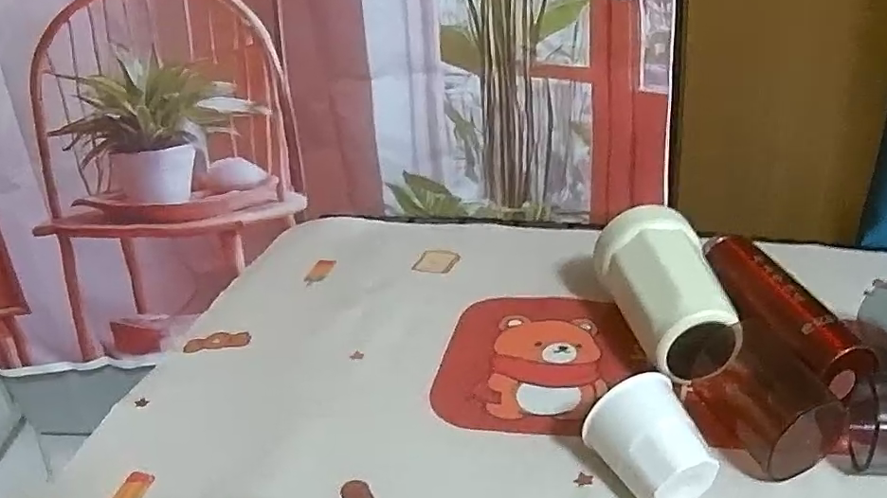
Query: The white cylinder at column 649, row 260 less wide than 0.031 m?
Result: nope
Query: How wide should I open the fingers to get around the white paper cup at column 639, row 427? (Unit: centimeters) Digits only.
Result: 5.5
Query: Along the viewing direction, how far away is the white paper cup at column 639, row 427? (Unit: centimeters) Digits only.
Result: 39.7
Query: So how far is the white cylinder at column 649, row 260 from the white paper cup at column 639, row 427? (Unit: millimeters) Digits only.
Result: 166
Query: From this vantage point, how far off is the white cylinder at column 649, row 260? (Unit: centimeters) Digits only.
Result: 51.7
